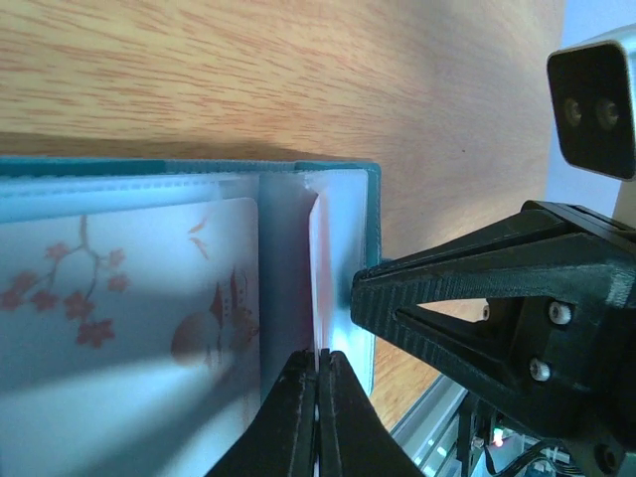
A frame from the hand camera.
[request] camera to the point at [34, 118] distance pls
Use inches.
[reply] 2.7
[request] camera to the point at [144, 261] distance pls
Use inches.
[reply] 3.0
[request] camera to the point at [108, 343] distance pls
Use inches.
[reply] 2.9
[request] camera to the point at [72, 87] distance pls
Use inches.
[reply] 2.8
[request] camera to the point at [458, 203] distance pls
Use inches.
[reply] 10.1
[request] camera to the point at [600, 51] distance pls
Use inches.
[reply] 4.4
